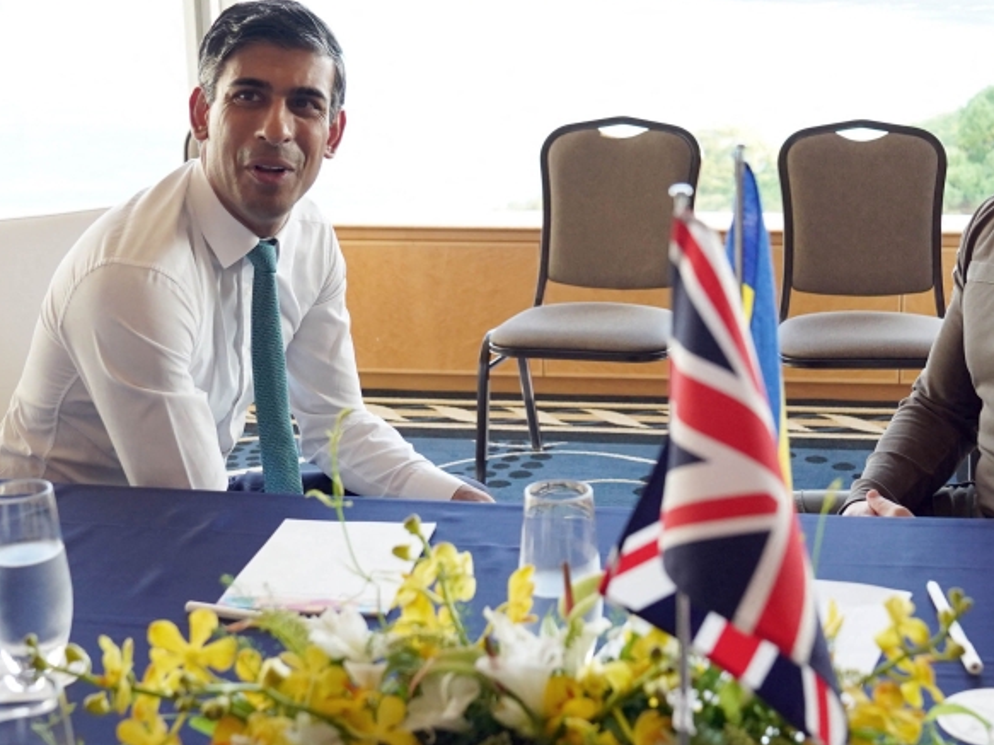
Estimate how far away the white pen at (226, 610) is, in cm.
141.5
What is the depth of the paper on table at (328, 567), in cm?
157.0
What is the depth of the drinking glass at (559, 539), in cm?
126.1
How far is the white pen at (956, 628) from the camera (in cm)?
137.4
